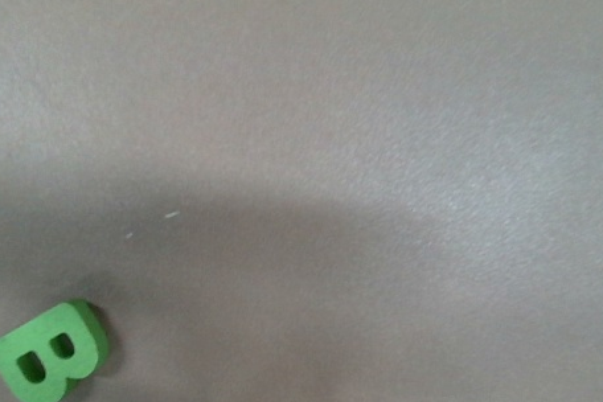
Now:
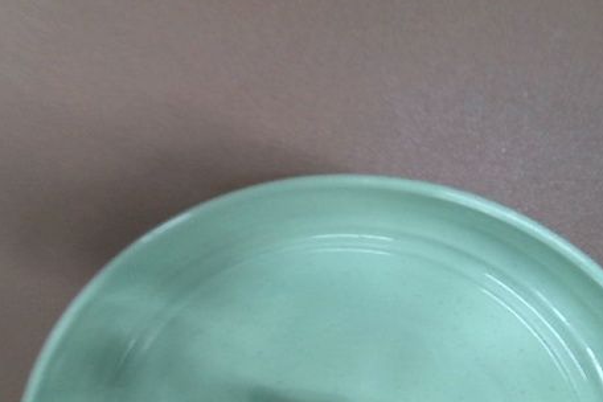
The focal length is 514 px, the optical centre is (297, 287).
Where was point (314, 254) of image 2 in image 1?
out of view
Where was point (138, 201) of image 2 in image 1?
out of view
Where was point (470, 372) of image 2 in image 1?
out of view
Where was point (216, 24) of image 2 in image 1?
out of view
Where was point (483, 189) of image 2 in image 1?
out of view
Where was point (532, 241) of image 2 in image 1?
out of view
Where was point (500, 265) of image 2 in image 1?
out of view
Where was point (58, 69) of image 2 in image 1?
out of view
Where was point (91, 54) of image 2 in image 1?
out of view
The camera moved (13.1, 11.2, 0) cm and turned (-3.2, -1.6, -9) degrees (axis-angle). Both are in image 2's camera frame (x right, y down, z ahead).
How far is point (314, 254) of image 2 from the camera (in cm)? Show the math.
Same point in image 1: out of view, so can't triangulate
Depth ≈ 15.4 cm
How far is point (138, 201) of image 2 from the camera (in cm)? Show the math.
Same point in image 1: out of view, so can't triangulate
Depth ≈ 16.1 cm
